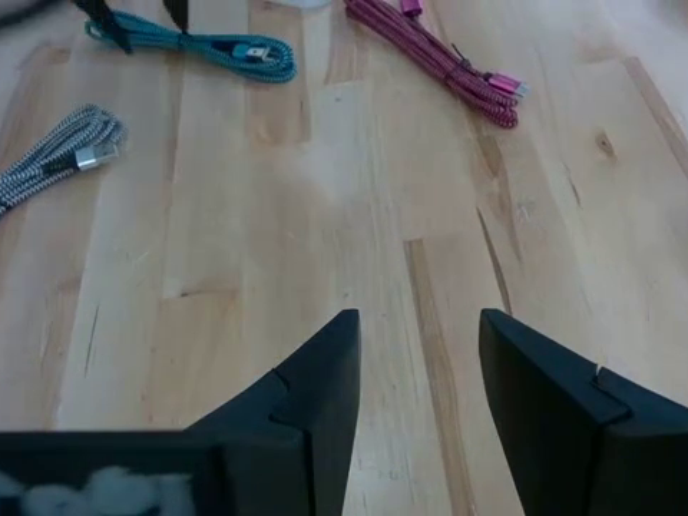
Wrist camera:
Report the depth value at the spot at pixel 194,234. (in cm)
Answer:
27.3 cm
I wonder if the spot at pixel 198,50 is further away from the camera than the spot at pixel 317,297.
Answer:
yep
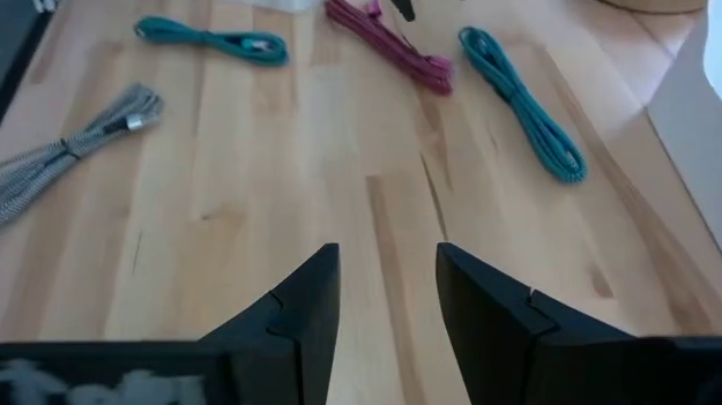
Report the depth value at the spot at pixel 35,120. (in cm)
Answer:
33.9 cm
I wonder if the spot at pixel 370,372 is further away from the camera than the spot at pixel 626,135.
Answer:
nope
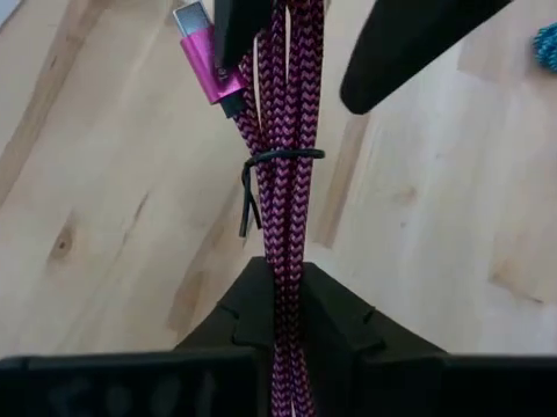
Report the depth value at the spot at pixel 297,396. (in cm)
Answer:
9.9 cm
I wonder if the spot at pixel 535,287 is further away from the camera than the spot at pixel 118,305.
Answer:
yep
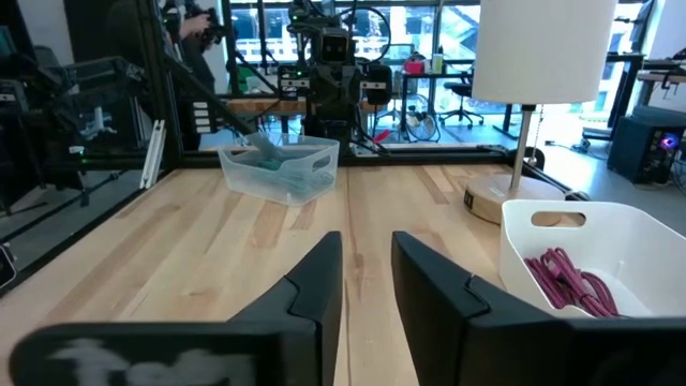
Report the depth value at the spot at pixel 351,227. (in cm)
Answer:
50.2 cm
I wonder if the spot at pixel 493,172 is further away from the camera than the spot at pixel 636,68.
Answer:
nope
